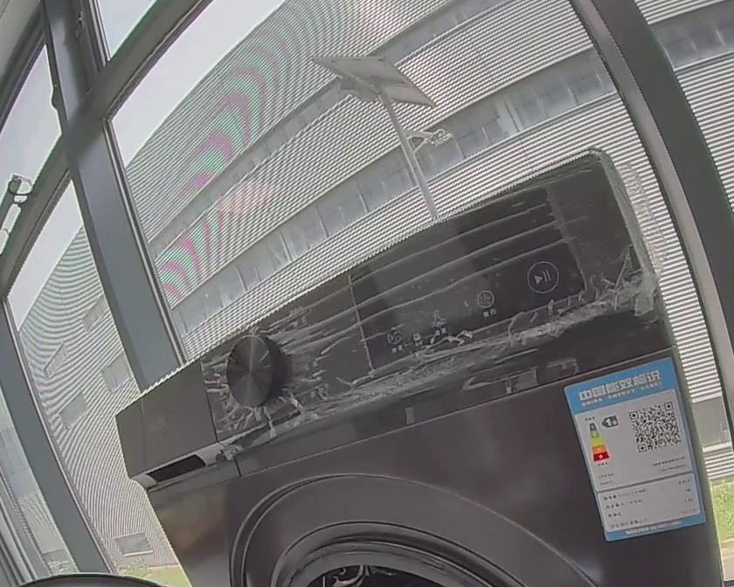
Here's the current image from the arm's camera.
How far off is point [67, 128] from whoever took this picture? Answer in a sentence.
The camera's distance to point [67, 128] comes out to 1.51 m.
what is distance of point [29, 266] to the camera
Answer in a sentence.
Point [29, 266] lies at roughly 2.09 m from the camera.
how far away is point [512, 109] from the camera in this shot
Answer in a sentence.
From where the picture was taken, point [512, 109] is about 0.89 m away.
Depth estimate for point [83, 486], please. Answer in a sentence.
The estimated depth of point [83, 486] from the camera is 2.00 m.
